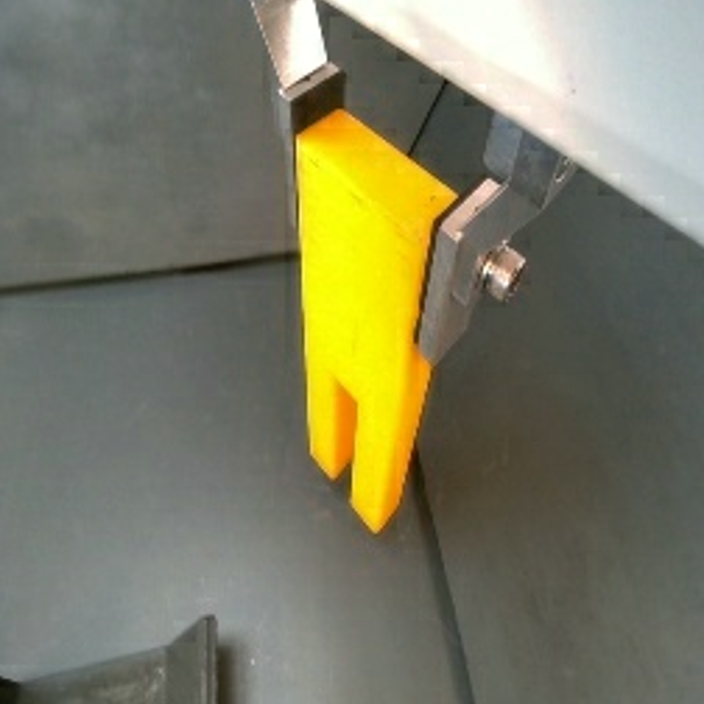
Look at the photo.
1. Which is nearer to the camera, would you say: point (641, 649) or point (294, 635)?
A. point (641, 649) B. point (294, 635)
A. point (641, 649)
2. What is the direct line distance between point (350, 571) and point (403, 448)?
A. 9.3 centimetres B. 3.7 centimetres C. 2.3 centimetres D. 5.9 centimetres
A. 9.3 centimetres
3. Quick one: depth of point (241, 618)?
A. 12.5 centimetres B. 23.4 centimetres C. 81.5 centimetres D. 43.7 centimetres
B. 23.4 centimetres
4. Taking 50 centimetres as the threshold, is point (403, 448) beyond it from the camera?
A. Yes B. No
B. No
